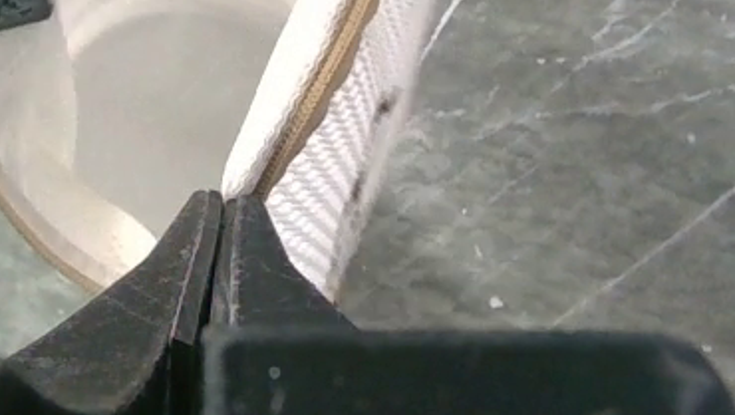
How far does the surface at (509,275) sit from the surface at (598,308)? 0.047 m
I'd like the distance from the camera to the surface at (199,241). 0.114 m
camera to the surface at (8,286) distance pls 0.574 m
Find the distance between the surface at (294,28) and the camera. 0.156 m
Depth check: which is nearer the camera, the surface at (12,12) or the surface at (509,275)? The surface at (12,12)
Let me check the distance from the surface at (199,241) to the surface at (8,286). 0.514 m
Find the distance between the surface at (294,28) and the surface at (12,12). 0.185 m
